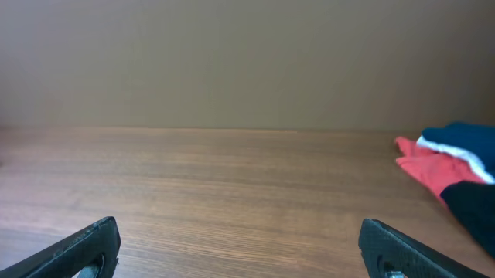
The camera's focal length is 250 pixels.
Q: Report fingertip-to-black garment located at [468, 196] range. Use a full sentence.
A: Measured at the fingertips, my distance to the black garment located at [468, 196] is 14.3 inches.
